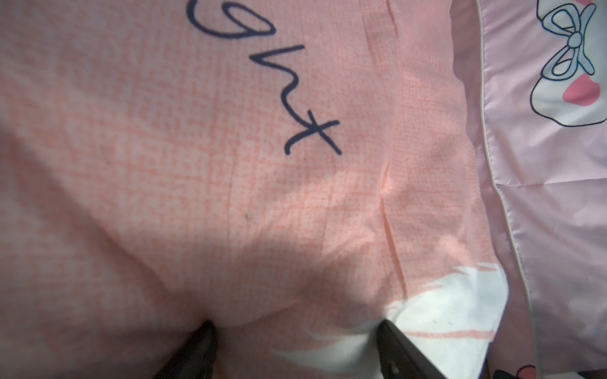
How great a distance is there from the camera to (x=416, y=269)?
9.3 centimetres

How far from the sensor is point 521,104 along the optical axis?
0.667ft

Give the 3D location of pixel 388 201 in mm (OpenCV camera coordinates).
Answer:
(41, 3, 99)

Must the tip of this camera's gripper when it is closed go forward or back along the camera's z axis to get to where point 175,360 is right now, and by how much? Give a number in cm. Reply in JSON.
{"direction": "back", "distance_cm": 2.7}

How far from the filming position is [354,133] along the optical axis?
0.086 metres

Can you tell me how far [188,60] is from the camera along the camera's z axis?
0.206 feet

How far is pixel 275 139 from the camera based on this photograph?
71 millimetres

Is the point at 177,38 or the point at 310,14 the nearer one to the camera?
the point at 177,38

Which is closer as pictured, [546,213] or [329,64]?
[329,64]

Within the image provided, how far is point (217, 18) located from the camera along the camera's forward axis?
0.069 metres

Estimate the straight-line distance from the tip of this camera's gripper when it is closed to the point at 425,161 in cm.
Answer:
9.8

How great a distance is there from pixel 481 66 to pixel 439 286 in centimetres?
23.1

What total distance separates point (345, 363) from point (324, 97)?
0.315ft

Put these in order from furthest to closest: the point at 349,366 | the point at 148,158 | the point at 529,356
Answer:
the point at 529,356 > the point at 349,366 > the point at 148,158

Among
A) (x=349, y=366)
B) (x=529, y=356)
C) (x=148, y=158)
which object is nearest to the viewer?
(x=148, y=158)

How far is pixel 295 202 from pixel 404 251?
0.182ft

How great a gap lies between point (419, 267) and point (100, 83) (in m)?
0.124

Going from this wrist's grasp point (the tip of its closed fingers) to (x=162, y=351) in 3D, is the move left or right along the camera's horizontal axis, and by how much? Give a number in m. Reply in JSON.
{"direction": "left", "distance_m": 0.047}

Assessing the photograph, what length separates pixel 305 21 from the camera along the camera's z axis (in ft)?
0.281

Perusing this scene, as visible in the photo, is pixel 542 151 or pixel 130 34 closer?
pixel 130 34

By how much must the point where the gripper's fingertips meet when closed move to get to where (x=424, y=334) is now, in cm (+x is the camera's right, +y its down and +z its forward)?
(5.6, 0.9, 0.1)

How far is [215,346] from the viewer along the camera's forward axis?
0.270 feet

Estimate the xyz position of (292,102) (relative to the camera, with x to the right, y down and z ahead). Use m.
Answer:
(-0.003, -0.031, 0.076)

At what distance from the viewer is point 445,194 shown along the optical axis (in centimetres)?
11.7

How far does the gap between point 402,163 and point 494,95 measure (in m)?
0.192

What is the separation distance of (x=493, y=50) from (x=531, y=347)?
0.265m

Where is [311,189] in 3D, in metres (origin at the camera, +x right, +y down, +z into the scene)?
(0.004, -0.001, 0.073)
